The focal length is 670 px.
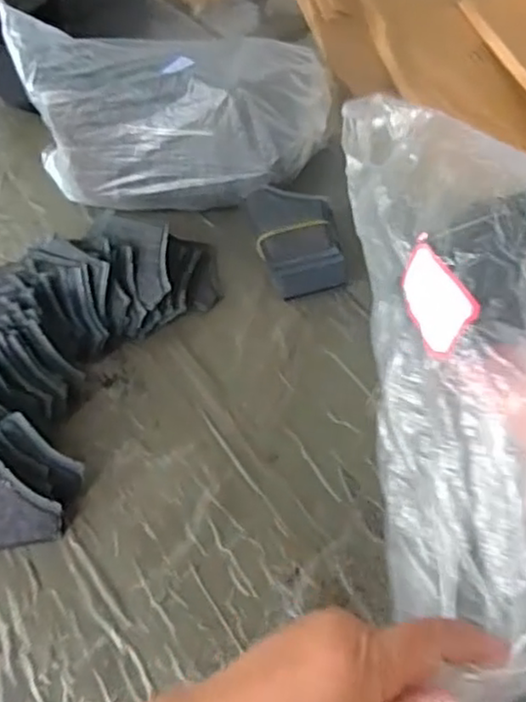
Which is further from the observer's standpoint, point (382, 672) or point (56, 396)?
point (56, 396)

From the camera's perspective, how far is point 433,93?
72.8cm

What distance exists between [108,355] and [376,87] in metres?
0.437

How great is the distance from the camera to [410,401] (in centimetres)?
36.7

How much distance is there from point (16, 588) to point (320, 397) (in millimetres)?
264

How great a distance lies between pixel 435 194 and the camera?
1.243 feet

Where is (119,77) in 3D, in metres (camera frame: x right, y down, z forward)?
(-0.133, -0.258, 0.617)

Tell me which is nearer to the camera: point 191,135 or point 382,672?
point 382,672

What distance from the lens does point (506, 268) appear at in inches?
13.84

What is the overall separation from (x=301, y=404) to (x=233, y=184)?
0.244 meters

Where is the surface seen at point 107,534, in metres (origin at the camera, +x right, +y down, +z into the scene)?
(-0.114, 0.133, 0.534)

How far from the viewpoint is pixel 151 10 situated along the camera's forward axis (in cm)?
94.3

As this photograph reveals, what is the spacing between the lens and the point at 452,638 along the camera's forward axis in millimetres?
294

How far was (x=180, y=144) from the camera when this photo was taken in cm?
64.0

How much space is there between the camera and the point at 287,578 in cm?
49.8

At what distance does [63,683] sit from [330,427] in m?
0.252

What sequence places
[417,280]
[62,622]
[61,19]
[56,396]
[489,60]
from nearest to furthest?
[417,280] < [62,622] < [56,396] < [489,60] < [61,19]

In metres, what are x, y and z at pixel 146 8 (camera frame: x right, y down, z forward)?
(-0.168, -0.498, 0.940)

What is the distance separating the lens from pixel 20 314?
0.588 m

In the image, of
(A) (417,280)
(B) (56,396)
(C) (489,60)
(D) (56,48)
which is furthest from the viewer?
(C) (489,60)

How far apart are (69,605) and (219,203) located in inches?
15.34

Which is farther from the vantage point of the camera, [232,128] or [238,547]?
[232,128]

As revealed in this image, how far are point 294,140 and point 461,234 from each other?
0.335 metres
